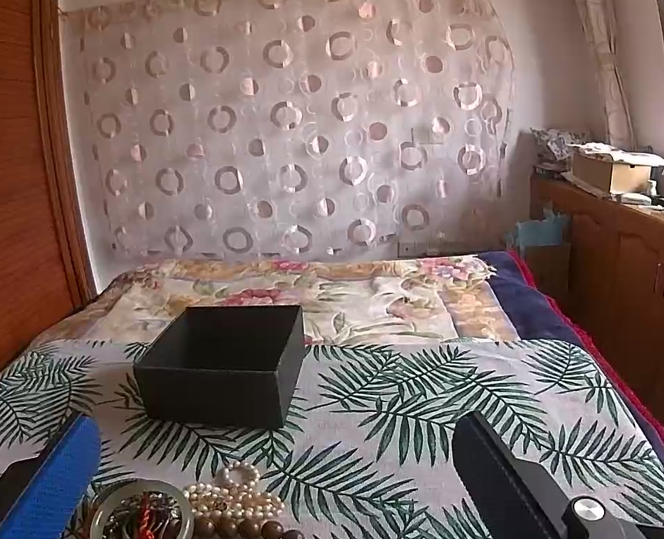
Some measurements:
1. Estimate the camera's range to the point at (57, 392). A rough figure will do.
0.38 meters
2. What's the camera's distance to the point at (180, 364)? A rough figure will do.
0.42 meters
3. Could you check which is nearer to the camera, the point at (320, 533) or the point at (190, 221)?
the point at (320, 533)
4. How long would a straight line from the point at (180, 364) to the point at (57, 392) be? A rough figure will do.
0.15 meters
5. If you measured straight from the point at (162, 384) to the point at (87, 221) with a ruler, what would you get? A rough figure will do.
2.32 meters
6. depth from camera for the point at (190, 504)
A rough figure will do.
0.24 meters
